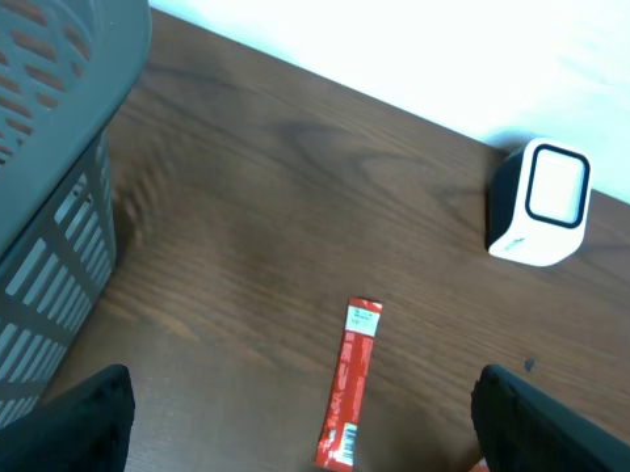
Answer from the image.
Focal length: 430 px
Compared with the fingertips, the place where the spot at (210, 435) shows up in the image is lower.
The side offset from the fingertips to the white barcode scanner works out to 25 cm right.
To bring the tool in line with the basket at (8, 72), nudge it left.
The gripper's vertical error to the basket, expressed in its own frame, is 5 cm up.
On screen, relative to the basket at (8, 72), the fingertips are lower.
